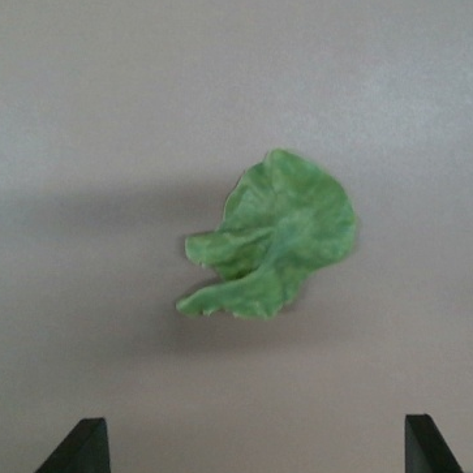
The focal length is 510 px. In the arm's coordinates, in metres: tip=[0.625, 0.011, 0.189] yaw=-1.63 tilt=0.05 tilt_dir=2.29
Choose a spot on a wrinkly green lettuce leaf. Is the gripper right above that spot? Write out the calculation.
Wrinkly green lettuce leaf: pixel (289, 224)
Going straight down, the gripper lands at: (280, 289)
Gap right in the picture ≈ 0.006 m
Gap up in the picture ≈ 0.043 m
Picture right, in the arm's axes = (cos(yaw), sin(yaw)) = (cos(-1.63), sin(-1.63)) = (-0.059, -0.998)
Picture up, in the arm's axes = (-sin(yaw), cos(yaw)) = (0.998, -0.059)
Move = gap right · picture right + gap up · picture up = 0.006 · (-0.059, -0.998) + 0.043 · (0.998, -0.059) = (0.043, -0.009) m
New position = tip + move = (0.625, 0.011) + (0.043, -0.009) = (0.668, 0.002) m
Distance to move = √(0.043² + (-0.009)²) = 0.044 m
Lined up (within 0.02 m)? 0.044 ≥ 0.02, so no
